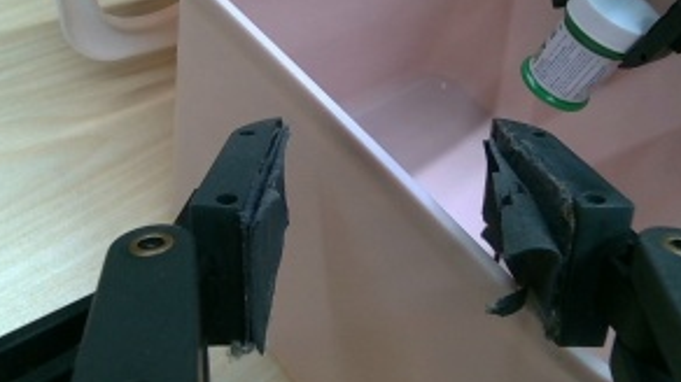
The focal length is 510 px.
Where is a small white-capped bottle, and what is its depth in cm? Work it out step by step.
Location: (612, 15)
Edge pixels: (561, 23), (615, 68)
Size in pixels = sqrt((615 - 561)^2 + (68 - 23)^2) = 70 px
Physical size ≈ 3.2 cm
Depth = focal length * physical size / size in pixels = 510 * 3.2 / 70 = 23.3 cm
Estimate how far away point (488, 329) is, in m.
0.085
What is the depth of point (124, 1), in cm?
29.9
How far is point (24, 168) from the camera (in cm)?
21.1
